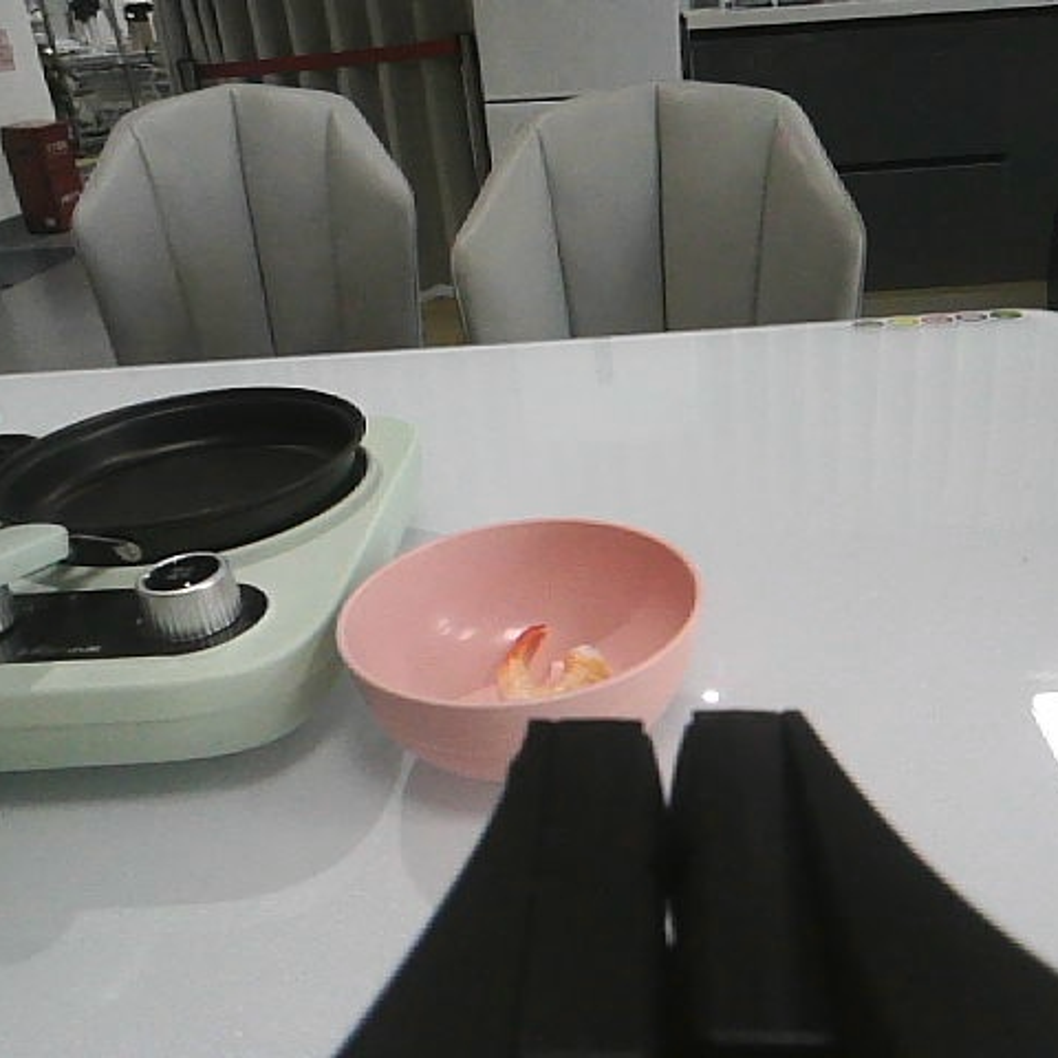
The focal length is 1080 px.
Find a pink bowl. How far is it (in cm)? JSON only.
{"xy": [424, 633], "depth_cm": 43.1}
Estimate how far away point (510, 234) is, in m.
1.273
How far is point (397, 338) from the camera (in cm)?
171.2
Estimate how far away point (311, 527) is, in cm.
46.0
